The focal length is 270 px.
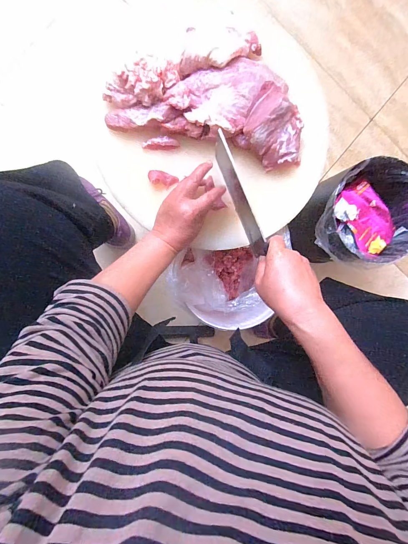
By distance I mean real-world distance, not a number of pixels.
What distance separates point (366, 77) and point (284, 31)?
10.97 inches

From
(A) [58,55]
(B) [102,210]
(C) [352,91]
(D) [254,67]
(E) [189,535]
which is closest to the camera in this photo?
(E) [189,535]

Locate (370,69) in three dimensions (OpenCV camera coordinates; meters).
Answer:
(0.494, -0.601, 0.815)

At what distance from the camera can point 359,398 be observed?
0.294 metres

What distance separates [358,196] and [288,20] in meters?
0.601

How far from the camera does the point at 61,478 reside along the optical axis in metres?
0.154

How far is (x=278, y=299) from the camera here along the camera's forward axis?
333 millimetres

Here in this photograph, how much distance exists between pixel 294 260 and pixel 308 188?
21.1 cm

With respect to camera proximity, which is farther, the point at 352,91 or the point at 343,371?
the point at 352,91

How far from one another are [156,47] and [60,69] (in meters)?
0.259

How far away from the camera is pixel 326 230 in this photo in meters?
0.582

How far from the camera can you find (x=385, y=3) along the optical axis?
2.691 feet

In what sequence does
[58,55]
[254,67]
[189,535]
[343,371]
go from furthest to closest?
[58,55] > [254,67] > [343,371] > [189,535]

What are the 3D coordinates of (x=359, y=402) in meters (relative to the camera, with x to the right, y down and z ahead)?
(0.166, 0.139, 0.293)

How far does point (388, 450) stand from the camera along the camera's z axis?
27.7cm

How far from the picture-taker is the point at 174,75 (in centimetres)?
42.5

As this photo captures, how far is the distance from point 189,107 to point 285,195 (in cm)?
21.7

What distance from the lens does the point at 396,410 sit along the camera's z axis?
0.964ft

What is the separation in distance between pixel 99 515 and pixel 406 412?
1.051ft

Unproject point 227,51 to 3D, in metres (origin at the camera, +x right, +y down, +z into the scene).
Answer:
(0.037, -0.338, 0.421)

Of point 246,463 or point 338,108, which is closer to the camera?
point 246,463

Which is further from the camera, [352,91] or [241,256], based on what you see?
[352,91]

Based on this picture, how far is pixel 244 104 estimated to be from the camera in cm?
44.2
